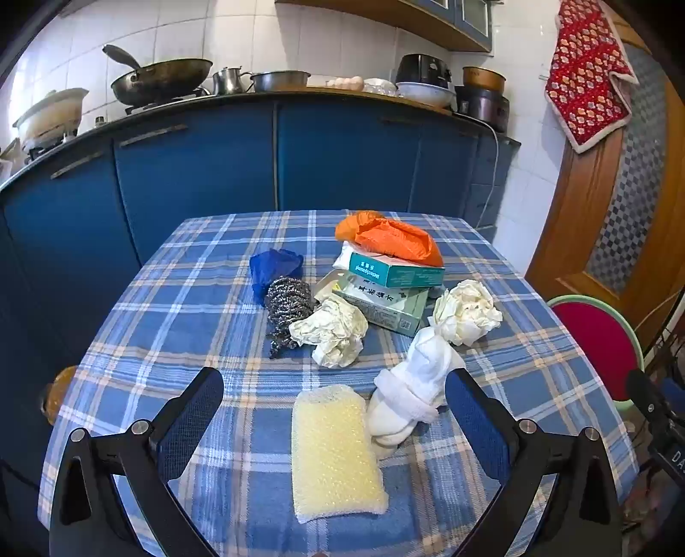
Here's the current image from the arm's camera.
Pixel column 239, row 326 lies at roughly 9.4 in from the camera.
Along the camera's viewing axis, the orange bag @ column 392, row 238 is 9.6 in out.
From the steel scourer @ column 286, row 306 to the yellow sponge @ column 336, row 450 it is 4.7 in.
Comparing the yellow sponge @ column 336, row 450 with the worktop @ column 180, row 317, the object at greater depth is the worktop.
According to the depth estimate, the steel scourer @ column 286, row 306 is 8.3 in from the camera.
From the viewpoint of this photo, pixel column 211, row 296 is 10.7 in away.
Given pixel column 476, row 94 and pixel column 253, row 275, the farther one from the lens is pixel column 476, row 94.
